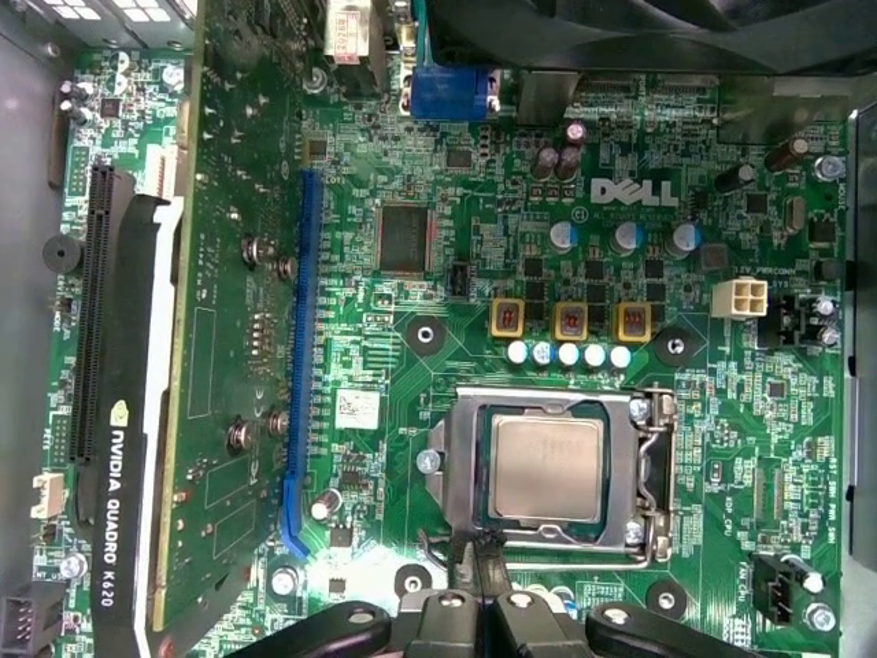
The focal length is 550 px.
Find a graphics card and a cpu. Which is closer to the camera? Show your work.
Graphics card: pixel (117, 413), depth ≈ 9.7 cm
Cpu: pixel (547, 468), depth ≈ 15.7 cm
Compare the depths: 9.7 < 15.7
Closer to the camera: graphics card
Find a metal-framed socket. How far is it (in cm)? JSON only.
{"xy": [658, 473], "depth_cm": 15.9}
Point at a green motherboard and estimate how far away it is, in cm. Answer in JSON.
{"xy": [413, 180], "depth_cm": 16.8}
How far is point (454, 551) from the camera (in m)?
0.151
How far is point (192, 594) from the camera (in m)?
0.104
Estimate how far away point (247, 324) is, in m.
0.121
